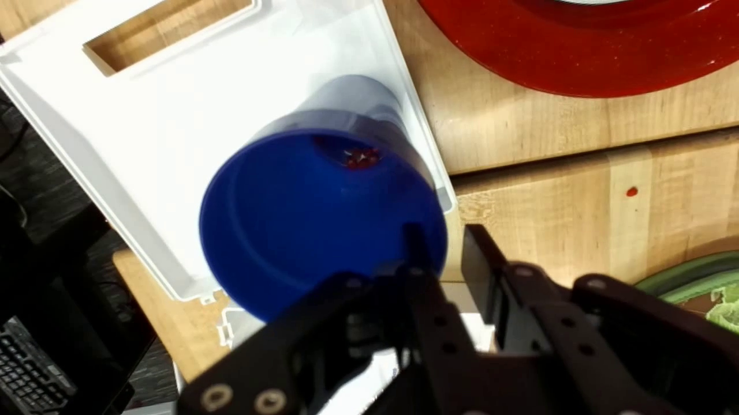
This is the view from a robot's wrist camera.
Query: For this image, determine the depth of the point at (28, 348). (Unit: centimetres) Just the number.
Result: 77.8
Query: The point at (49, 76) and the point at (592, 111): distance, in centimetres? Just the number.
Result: 35.2
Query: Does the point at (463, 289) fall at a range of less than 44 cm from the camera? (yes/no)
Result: yes
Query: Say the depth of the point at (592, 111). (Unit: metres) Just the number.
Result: 0.277
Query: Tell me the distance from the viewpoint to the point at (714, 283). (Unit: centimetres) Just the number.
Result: 29.7
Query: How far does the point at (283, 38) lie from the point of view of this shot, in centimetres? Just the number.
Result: 26.1
